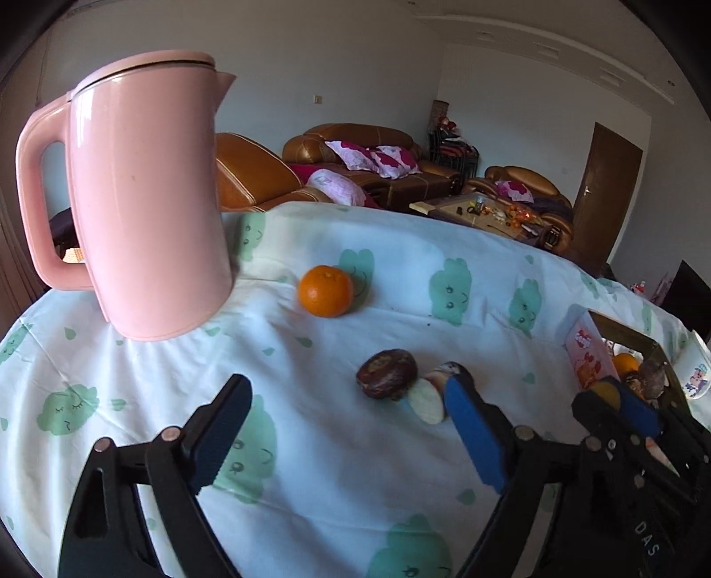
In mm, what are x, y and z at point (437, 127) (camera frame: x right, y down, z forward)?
(1373, -2696, 3352)

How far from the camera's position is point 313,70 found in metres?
1.895

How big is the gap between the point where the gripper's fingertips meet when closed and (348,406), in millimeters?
45

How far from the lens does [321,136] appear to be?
218.6 cm

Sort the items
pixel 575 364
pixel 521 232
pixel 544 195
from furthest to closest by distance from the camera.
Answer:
1. pixel 544 195
2. pixel 521 232
3. pixel 575 364

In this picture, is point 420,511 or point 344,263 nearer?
point 420,511

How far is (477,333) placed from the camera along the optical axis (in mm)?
234

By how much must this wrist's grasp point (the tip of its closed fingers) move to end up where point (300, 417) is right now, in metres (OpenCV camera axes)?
(-0.028, 0.033, 0.021)

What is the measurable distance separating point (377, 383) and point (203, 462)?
0.114 m

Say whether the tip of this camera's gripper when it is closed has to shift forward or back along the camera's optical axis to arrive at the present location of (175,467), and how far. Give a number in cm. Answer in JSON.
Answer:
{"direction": "back", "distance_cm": 8.0}

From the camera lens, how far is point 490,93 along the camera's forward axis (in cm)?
281.8

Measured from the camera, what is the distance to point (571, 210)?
2.529 m

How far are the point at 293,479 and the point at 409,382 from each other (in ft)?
0.289

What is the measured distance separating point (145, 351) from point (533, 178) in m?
4.227

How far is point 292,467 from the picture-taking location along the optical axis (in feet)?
0.417

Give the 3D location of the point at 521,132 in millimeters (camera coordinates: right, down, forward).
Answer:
(2617, -2584, 2850)

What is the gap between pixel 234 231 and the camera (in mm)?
273

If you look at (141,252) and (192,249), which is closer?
(141,252)

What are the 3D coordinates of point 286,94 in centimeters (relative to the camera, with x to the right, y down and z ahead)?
(-55.7, -191.0, 188.6)

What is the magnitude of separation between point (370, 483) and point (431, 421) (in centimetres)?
5.5

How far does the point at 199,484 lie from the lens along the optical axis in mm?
55

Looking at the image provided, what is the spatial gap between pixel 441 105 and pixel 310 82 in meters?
2.650

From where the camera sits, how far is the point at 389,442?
147 mm

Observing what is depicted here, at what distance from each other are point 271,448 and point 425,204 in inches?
68.84

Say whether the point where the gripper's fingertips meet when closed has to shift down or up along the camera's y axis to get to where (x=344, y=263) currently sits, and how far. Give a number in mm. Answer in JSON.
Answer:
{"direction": "up", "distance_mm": 73}

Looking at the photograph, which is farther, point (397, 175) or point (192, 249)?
point (397, 175)

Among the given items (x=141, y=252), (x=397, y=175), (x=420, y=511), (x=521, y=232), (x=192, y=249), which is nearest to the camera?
(x=420, y=511)
